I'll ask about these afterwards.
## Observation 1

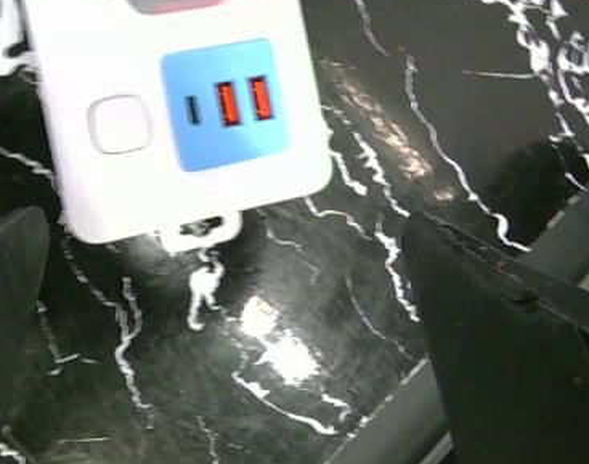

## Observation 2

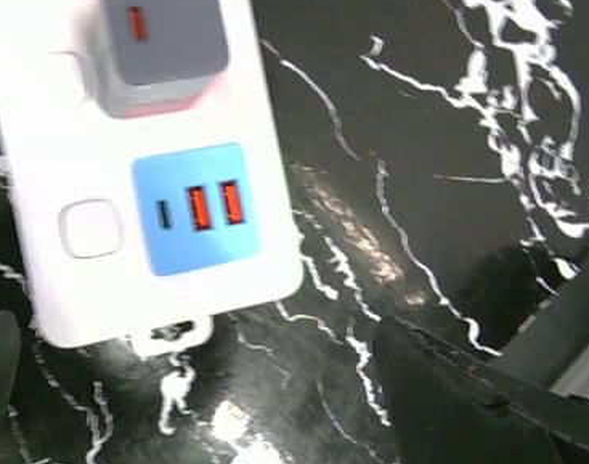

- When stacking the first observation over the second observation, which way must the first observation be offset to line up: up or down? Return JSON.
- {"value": "down"}
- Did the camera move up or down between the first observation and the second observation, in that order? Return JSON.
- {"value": "up"}
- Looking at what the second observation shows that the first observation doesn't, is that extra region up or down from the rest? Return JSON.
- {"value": "up"}
